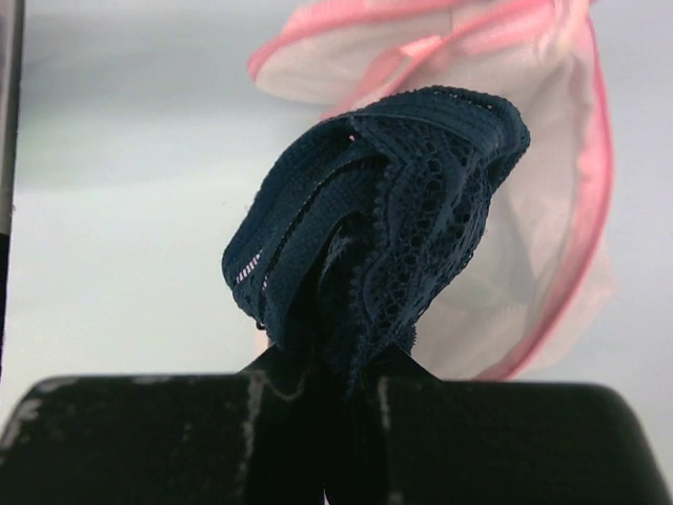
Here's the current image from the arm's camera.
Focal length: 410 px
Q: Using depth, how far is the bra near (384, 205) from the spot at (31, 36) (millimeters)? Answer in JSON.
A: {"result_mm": 324}
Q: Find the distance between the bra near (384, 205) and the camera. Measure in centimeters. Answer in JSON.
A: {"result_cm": 7.7}
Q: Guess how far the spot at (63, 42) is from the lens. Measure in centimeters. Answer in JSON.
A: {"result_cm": 27.9}
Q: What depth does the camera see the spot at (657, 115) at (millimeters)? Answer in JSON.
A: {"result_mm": 298}
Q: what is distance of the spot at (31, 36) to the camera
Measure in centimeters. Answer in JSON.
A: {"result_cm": 27.8}
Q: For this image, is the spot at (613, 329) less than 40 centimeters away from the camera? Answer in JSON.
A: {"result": true}
